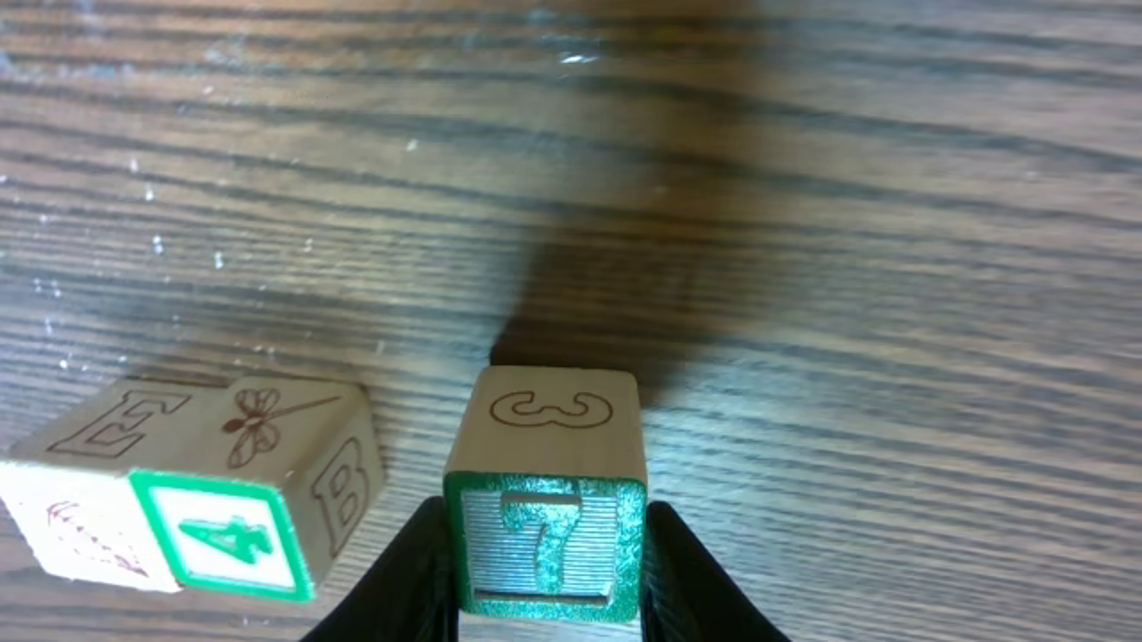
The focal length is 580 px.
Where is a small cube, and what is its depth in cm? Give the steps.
Position in the image: (545, 473)
Opposite edges: (444, 488), (644, 497)
Apparent size = √((644 − 444)² + (497 − 488)²) = 200 px
Actual size ≈ 2.9 cm
Depth = focal length × actual size ÷ apparent size = 580 × 2.9 ÷ 200 = 8.4 cm
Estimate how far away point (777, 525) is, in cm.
12.0
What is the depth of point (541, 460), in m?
0.085
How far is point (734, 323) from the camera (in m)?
0.101
